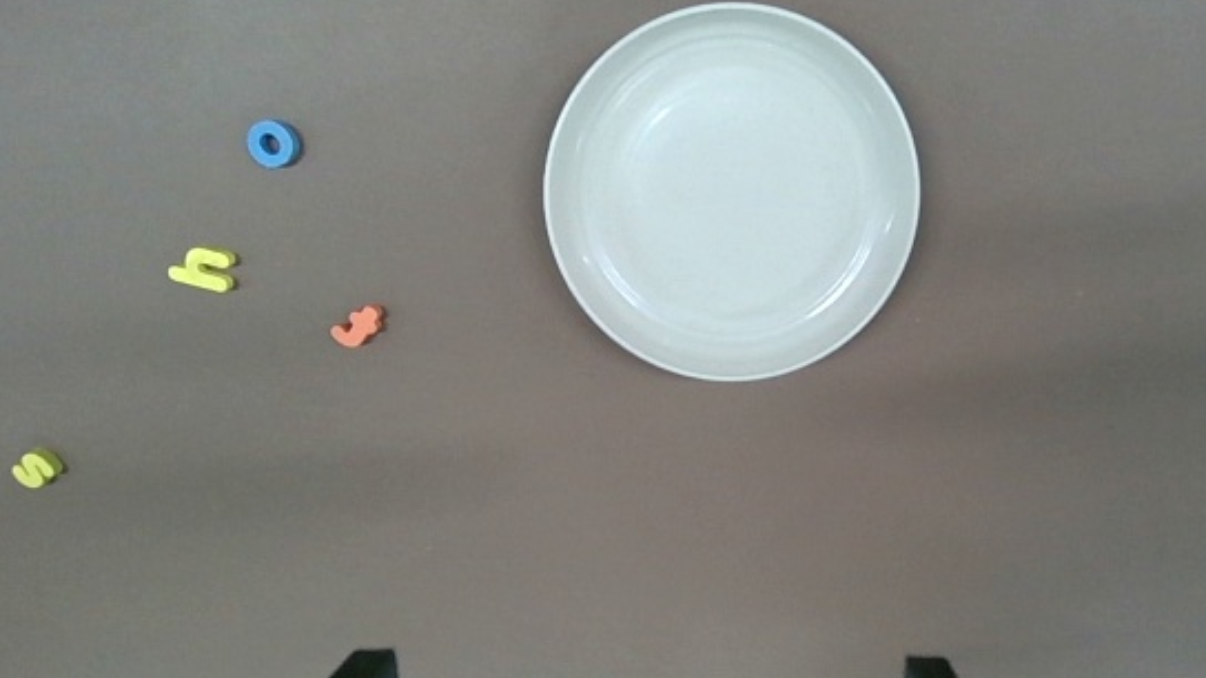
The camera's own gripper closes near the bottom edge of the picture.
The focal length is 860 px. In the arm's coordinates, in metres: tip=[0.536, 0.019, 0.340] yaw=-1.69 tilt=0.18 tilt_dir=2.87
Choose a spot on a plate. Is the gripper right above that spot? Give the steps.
Plate: at (732, 187)
Where the gripper would land: (705, 294)
Offset right in the picture ≈ 0.016 m
Offset up in the picture ≈ 0.060 m
Picture right, in the arm's axes = (cos(yaw), sin(yaw)) = (cos(-1.69), sin(-1.69)) = (-0.119, -0.993)
Picture up, in the arm's axes = (-sin(yaw), cos(yaw)) = (0.993, -0.119)
Move = offset right * picture right + offset up * picture up = 0.016 * (-0.119, -0.993) + 0.060 * (0.993, -0.119) = (0.058, -0.023) m
New position = tip + move = (0.536, 0.019) + (0.058, -0.023) = (0.594, -0.004) m
Length of the move = sqrt(0.058^2 + (-0.023)^2) = 0.062 m
Lined up (within 0.02 m)? 0.062 >= 0.02, so no
